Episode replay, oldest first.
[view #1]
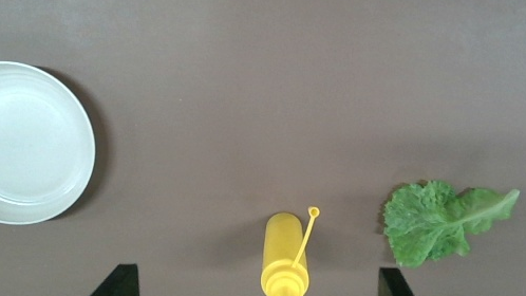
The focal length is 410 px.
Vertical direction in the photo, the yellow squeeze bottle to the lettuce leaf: up.
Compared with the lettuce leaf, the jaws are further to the left in the image.
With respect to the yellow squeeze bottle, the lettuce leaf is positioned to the right in the frame.
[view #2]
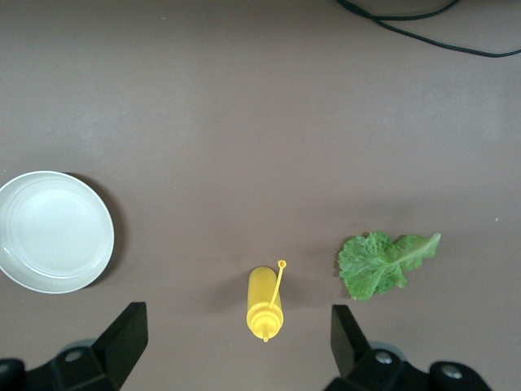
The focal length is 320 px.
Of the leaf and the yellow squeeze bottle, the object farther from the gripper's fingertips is the leaf.
